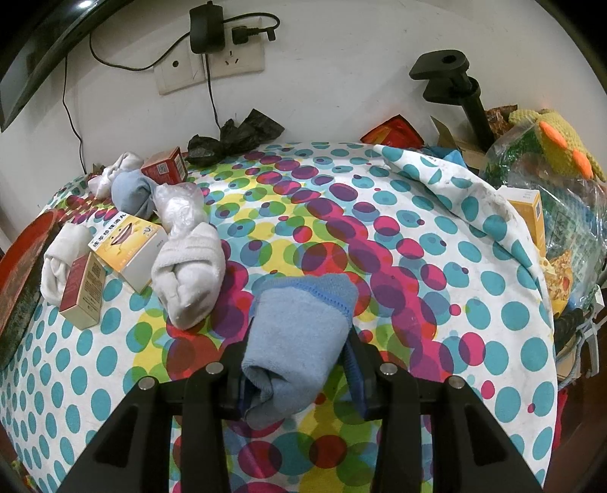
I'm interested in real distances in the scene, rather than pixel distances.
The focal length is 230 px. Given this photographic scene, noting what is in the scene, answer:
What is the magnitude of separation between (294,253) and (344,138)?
0.23 metres

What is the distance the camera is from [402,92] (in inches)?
9.07

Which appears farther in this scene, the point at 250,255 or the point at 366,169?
the point at 366,169

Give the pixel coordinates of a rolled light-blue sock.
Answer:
(300,334)

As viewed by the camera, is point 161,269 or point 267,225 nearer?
point 161,269

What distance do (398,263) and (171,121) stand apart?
0.37m

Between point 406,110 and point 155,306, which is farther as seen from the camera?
point 406,110

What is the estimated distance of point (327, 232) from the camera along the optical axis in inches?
6.75

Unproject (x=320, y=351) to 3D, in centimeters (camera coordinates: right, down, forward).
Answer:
(0.6, 2.9, 7.2)

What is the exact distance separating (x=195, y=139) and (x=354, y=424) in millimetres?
329

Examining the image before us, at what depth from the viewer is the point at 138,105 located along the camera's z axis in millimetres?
245

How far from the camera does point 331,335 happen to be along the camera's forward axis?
77mm

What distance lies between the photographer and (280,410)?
0.237ft

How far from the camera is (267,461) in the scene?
0.08 meters

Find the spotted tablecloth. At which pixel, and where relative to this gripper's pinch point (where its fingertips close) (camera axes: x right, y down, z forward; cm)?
(417, 265), offset (7.9, -3.5, 1.7)

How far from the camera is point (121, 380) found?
0.10 meters

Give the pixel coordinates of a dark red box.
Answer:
[82, 292]

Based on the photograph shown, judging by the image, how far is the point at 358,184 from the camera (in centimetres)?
21.4

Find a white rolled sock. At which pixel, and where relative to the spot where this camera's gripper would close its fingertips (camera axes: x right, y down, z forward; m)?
(190, 272), offset (-0.059, -0.031, -0.015)

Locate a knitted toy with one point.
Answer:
[562, 151]

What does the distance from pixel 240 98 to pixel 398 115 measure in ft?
0.71

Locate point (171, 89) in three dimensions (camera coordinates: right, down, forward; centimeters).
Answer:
(-19.0, -25.4, 23.4)

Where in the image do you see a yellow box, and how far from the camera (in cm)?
[129, 246], 13.7 cm
